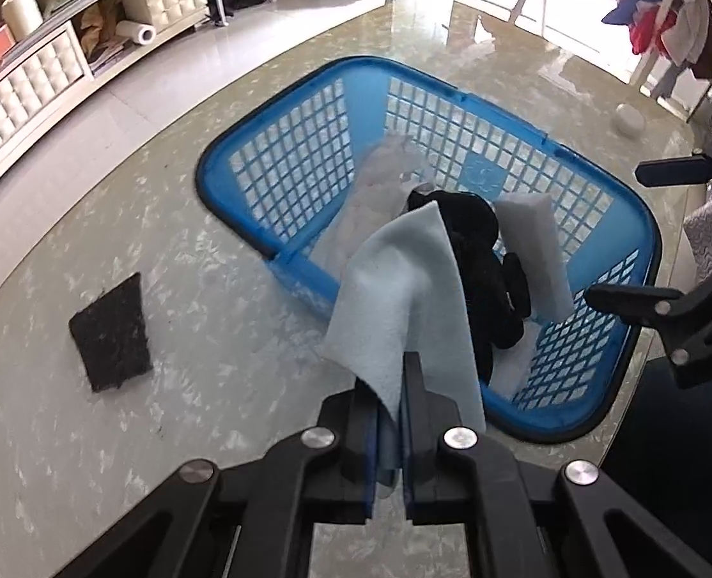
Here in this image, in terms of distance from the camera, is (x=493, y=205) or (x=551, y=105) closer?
(x=493, y=205)

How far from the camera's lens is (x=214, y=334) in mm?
311

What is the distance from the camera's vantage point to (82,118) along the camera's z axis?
1.098 metres

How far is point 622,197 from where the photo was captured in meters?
0.208

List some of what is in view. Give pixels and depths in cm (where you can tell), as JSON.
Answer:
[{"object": "blue basket", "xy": [647, 240], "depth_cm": 19.2}, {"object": "marble table", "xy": [30, 393]}]

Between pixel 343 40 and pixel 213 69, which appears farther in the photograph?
pixel 213 69

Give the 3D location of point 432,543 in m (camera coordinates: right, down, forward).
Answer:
(0.051, 0.186, 0.236)

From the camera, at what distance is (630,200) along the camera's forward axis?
204mm

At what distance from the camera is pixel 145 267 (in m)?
0.340

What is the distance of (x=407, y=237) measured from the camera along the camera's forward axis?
0.135 m

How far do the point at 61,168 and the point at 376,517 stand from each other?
1364 millimetres

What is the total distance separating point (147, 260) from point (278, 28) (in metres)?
1.396

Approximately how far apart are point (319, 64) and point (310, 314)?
365 millimetres

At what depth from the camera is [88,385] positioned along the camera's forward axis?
288 mm

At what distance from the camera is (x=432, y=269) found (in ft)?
0.438

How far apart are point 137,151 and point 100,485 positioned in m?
0.376

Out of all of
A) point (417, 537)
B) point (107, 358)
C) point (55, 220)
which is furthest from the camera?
point (55, 220)

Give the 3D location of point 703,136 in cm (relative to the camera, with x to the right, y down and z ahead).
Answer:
(141.9, -60.1, 103.1)
